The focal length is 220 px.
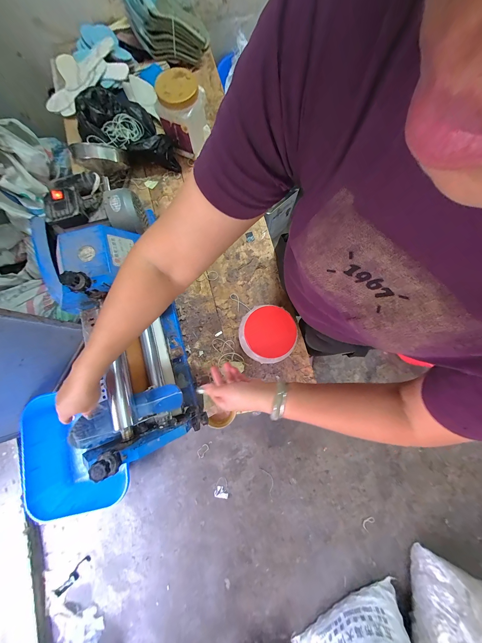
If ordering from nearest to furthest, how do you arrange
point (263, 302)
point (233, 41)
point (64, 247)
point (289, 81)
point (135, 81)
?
1. point (289, 81)
2. point (64, 247)
3. point (263, 302)
4. point (135, 81)
5. point (233, 41)

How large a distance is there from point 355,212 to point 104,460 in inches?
19.47

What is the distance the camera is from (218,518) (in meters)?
1.203

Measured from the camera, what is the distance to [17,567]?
1.163 m

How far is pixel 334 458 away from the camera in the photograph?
124.7 cm

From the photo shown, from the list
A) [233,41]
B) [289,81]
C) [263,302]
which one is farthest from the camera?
[233,41]

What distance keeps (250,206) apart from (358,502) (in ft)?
5.237

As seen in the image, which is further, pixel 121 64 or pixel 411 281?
pixel 121 64

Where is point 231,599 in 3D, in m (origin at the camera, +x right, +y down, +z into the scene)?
(-0.050, 1.451, 1.140)

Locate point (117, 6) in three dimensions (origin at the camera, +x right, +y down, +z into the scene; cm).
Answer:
(-42.7, -108.2, 75.1)

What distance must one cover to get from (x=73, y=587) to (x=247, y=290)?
1837 mm

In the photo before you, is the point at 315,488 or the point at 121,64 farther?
the point at 315,488

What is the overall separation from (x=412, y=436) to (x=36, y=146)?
158.5 cm

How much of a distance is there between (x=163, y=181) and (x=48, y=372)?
1188 millimetres

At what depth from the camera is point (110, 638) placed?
1.108m

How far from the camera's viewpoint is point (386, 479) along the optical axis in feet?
4.054

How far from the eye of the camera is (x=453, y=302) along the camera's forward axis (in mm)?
177

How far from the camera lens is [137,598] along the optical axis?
1.144 meters

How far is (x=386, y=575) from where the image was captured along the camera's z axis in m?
1.143

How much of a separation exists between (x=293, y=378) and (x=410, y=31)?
24.52 inches

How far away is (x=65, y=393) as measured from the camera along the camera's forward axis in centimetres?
36.0

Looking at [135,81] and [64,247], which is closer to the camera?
[64,247]

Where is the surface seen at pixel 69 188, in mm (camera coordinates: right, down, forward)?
(-413, -321, 527)
